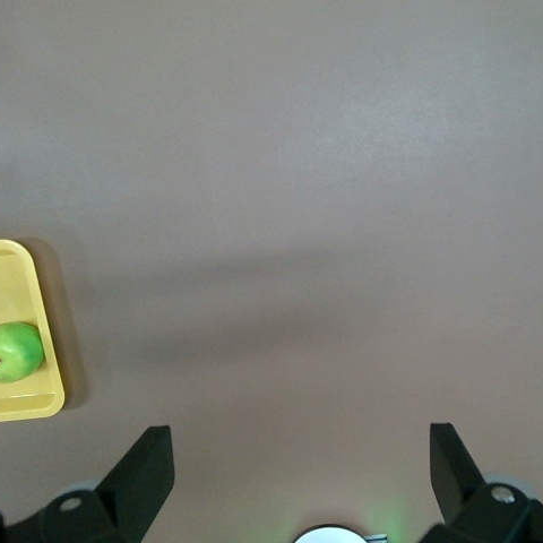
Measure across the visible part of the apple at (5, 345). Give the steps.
Physical size ≈ 8.0 cm
Endpoints: (1, 324), (12, 381)
Size in pixels = √((12 − 1)² + (381 − 324)²) = 58 px
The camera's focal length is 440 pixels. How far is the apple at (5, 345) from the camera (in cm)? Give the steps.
Depth = focal length × physical size ÷ size in pixels = 440 × 8.0 ÷ 58 = 60.7 cm
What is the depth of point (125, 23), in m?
0.555
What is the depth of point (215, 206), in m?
0.603
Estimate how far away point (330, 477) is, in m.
0.691
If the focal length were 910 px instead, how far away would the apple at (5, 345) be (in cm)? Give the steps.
Depth = focal length × physical size ÷ size in pixels = 910 × 8.0 ÷ 58 = 125.5 cm
